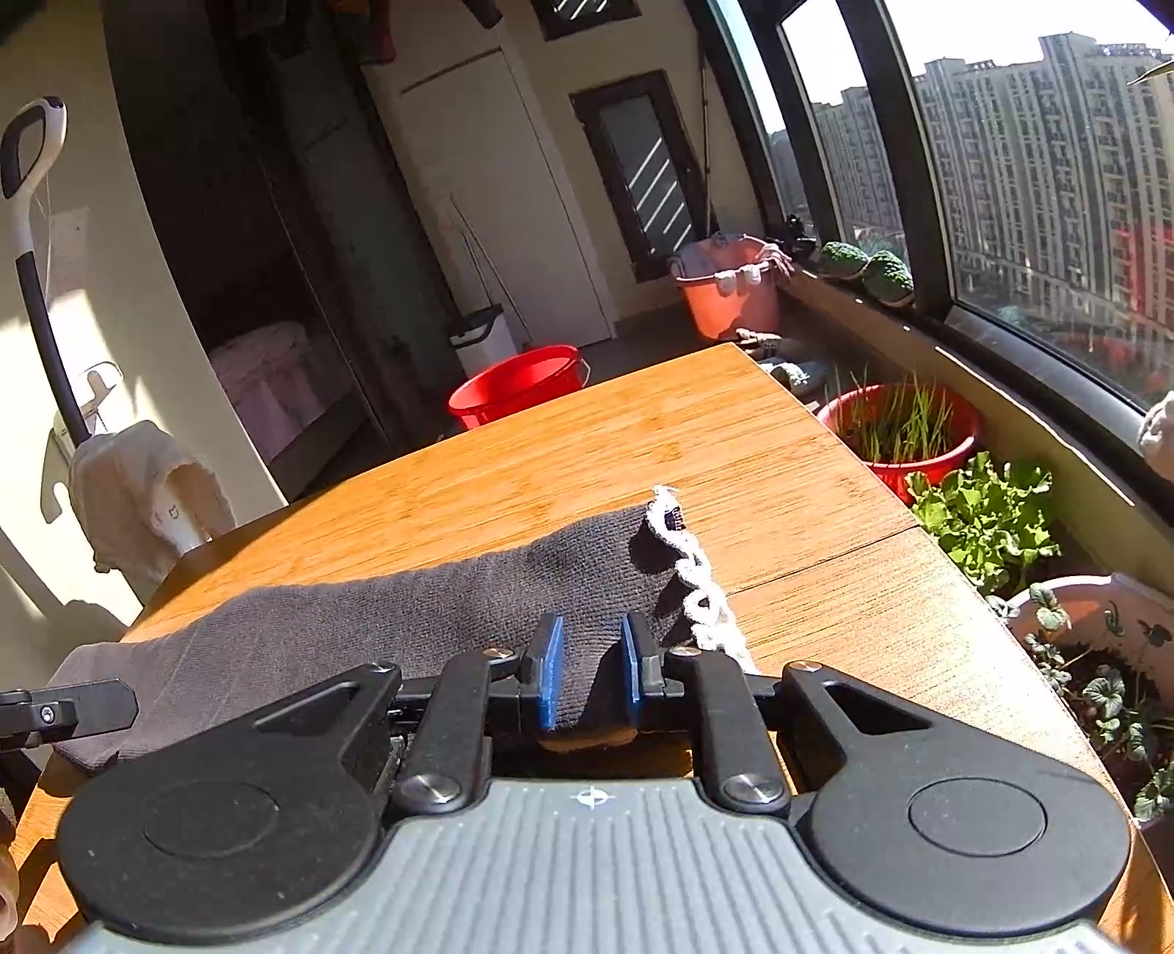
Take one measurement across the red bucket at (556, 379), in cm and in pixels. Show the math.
Actual size ≈ 34.2 cm
Opposite edges: (448, 408), (582, 360)
Apparent size = √((582 - 448)² + (408 - 360)²) = 142 px
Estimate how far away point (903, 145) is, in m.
0.82
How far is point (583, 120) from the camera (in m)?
1.92
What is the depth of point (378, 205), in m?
1.85
